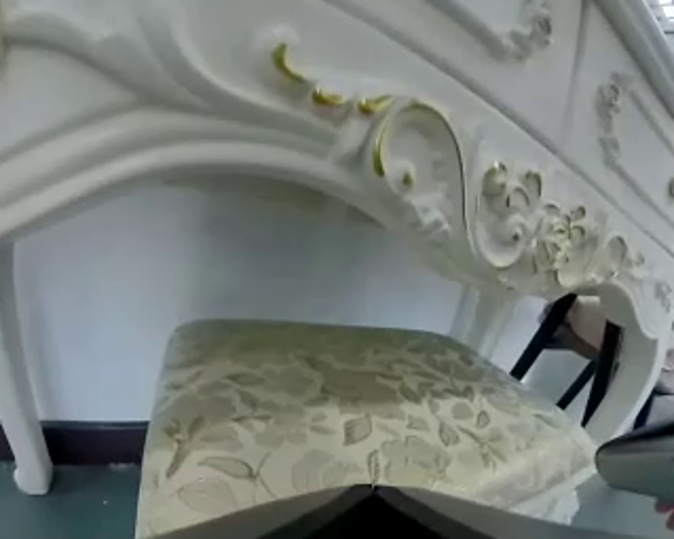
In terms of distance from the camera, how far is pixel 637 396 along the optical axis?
0.355 meters

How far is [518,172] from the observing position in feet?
0.471

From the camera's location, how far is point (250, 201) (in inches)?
19.93

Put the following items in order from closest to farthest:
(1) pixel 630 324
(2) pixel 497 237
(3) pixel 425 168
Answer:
(3) pixel 425 168 < (2) pixel 497 237 < (1) pixel 630 324

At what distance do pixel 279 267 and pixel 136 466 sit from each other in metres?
0.516

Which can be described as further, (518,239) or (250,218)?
(250,218)

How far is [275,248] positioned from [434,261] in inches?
16.96

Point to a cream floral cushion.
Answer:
[334,413]

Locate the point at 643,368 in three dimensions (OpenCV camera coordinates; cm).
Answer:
(48.2, 13.5, 35.5)

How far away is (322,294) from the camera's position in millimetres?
608

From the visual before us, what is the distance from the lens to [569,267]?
175mm

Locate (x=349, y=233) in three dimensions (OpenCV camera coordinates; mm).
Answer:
(23, -66, 590)

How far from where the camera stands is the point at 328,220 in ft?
1.861

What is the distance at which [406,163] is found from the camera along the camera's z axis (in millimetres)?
118

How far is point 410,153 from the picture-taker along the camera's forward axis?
0.119 m

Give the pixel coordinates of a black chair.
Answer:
(594, 366)

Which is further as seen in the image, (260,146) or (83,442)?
(83,442)

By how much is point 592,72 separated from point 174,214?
1.662 feet

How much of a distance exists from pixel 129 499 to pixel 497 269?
2.351ft
